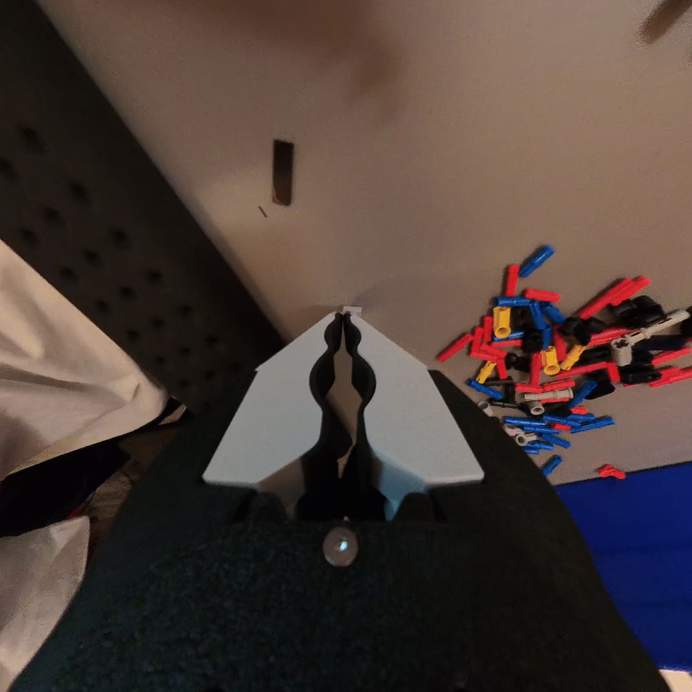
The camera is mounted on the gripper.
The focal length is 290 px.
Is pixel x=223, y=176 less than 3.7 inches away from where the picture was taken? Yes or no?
no
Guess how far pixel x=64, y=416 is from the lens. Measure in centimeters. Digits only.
24.6
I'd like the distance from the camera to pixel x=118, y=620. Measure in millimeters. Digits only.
42
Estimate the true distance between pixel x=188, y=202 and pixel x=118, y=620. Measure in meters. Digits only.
0.156
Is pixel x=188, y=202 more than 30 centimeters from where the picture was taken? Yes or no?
no
